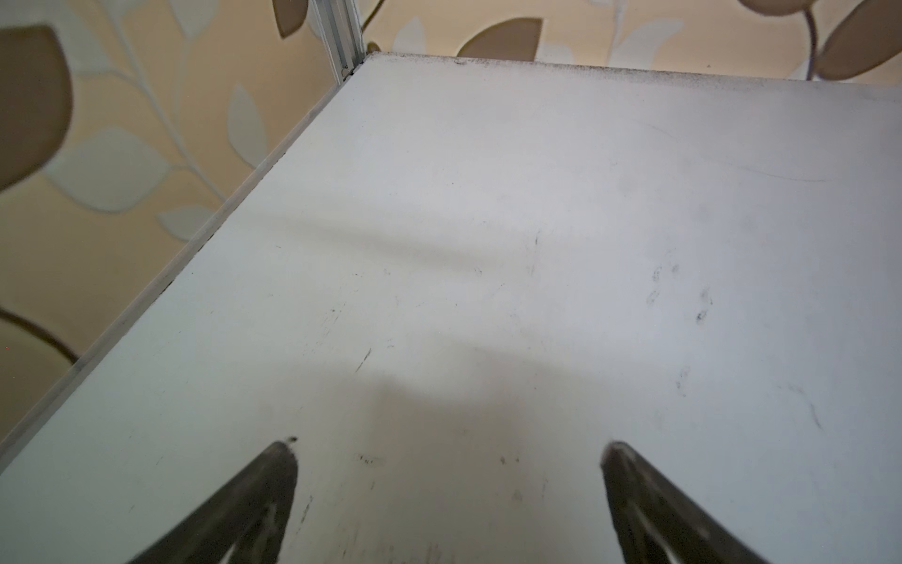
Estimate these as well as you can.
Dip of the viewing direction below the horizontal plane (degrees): 54°
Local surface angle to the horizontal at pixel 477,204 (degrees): 0°
